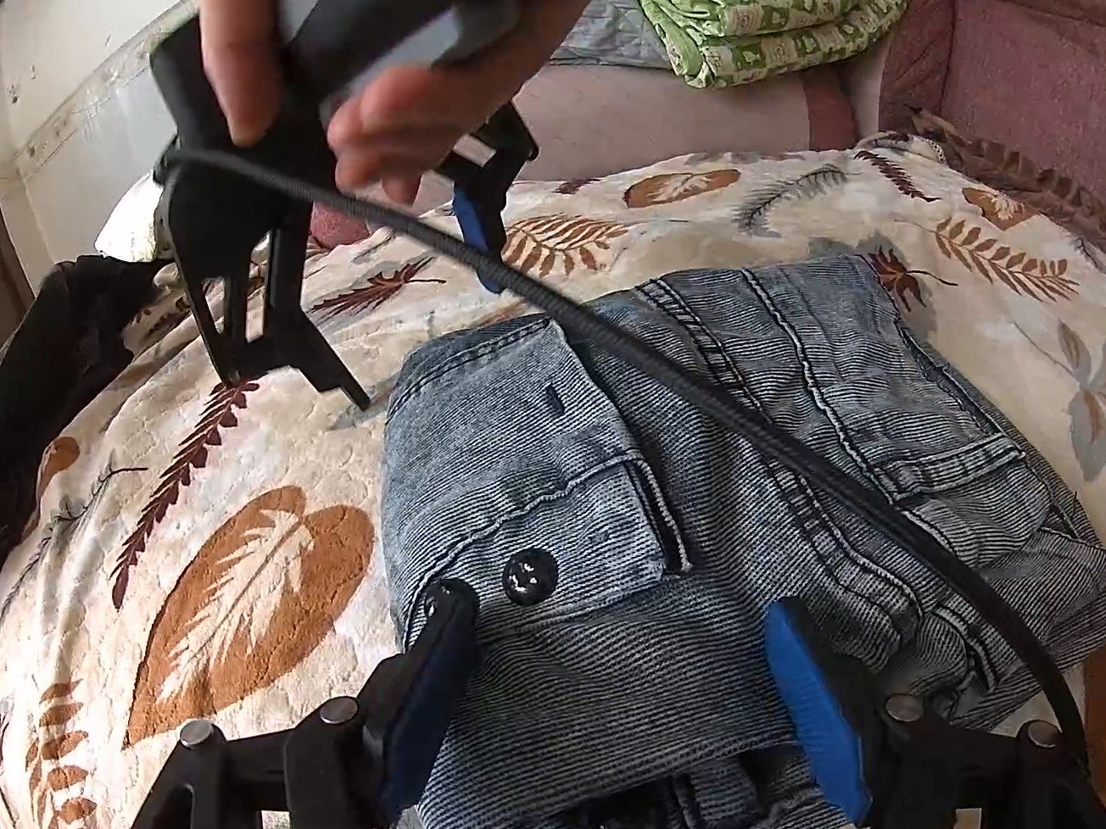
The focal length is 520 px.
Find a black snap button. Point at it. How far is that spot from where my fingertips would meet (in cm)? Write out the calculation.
Where the fingertips would meet: at (617, 608), depth ≈ 13.1 cm
Black snap button: at (528, 579), depth ≈ 12.0 cm
Forward = object depth - fingertip depth = 12.0 - 13.1 = -1.1 cm
Right of the fingertips ≈ -2.1 cm
Down from the fingertips ≈ -1.0 cm
Distance = √(forward² + right² + down²) = √((-1.1)² + (-2.1)² + (-1.0)²) = 2.6 cm
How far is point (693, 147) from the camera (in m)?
0.575
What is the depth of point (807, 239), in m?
0.340
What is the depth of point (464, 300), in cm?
33.2
